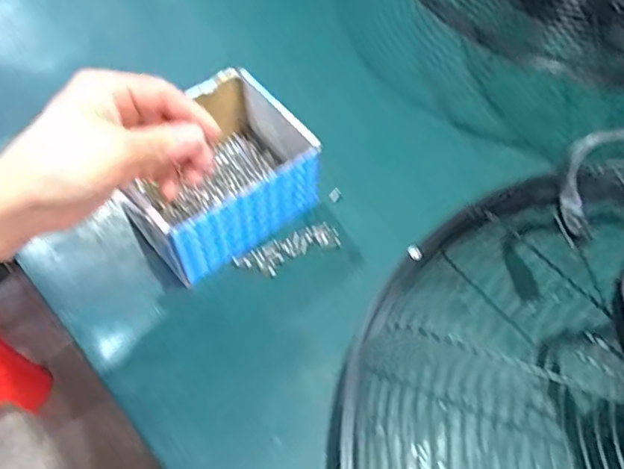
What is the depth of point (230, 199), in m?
0.421
